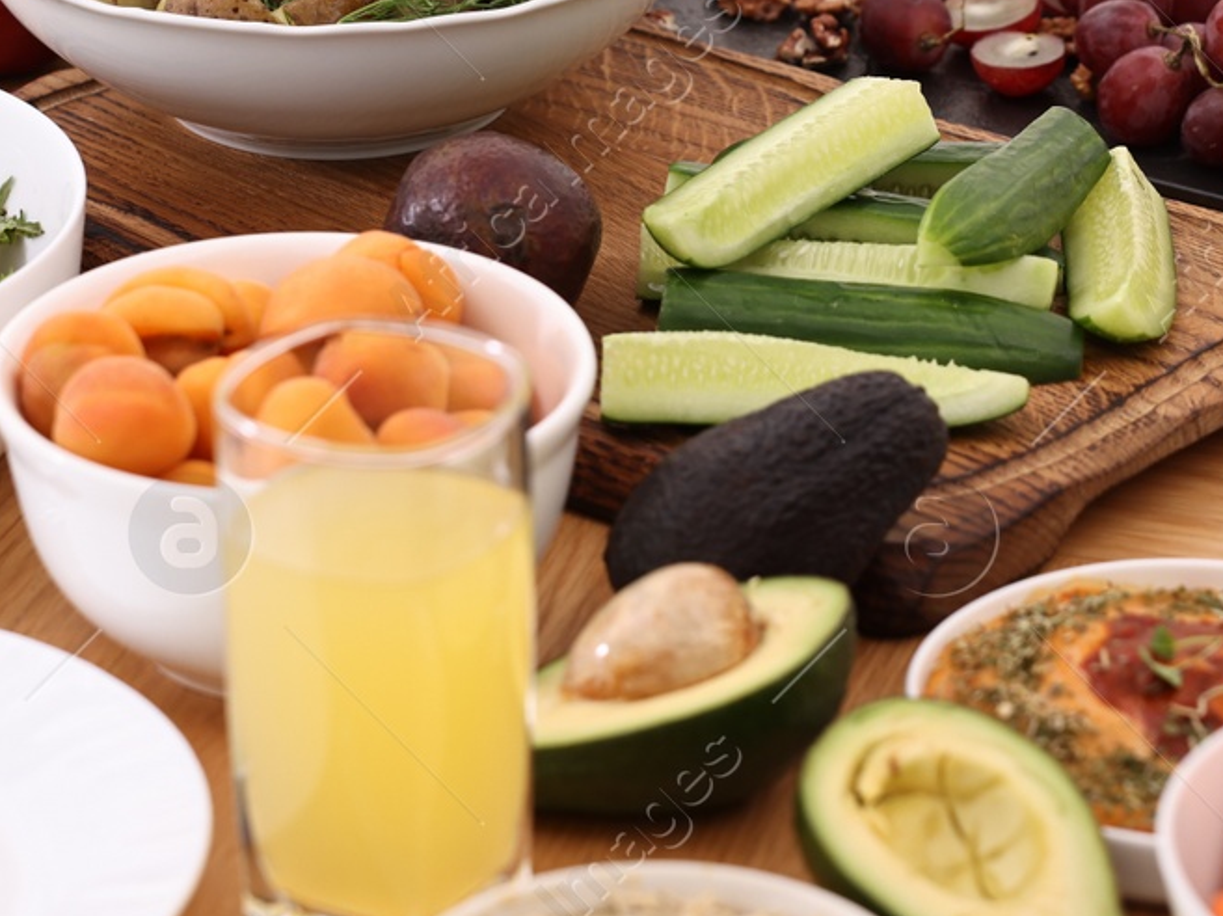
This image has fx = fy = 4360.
- The bowl of apricots located at x=170, y=365 vs the glass of orange juice located at x=375, y=633, which is nearer the lens?
- Pretty sure it's the glass of orange juice.
- Width across the bowl of apricots located at x=170, y=365, please. (in mm)
- Just about 141 mm.
- Not the pixel distance, the real one: how far is the glass of orange juice located at x=375, y=633 from the bowl of apricots located at x=170, y=365? (in mm)
- It comes to 165 mm.
